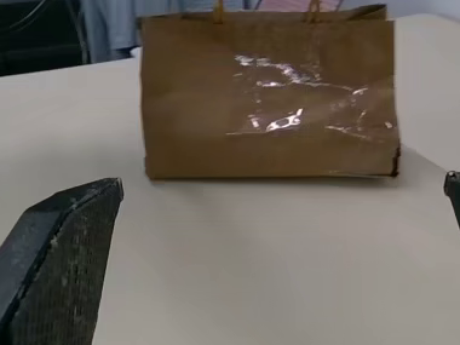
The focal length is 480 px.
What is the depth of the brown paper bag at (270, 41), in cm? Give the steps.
True size ≈ 20.5 cm
Endpoints: (143, 44), (394, 40)
Size in pixels = √((394 − 143)² + (44 − 40)²) = 251 px
Depth = focal length × true size / size in pixels = 480 × 20.5 / 251 = 39.2 cm
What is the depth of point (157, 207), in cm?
36.7
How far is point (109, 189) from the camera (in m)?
0.093
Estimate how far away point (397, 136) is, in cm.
37.7
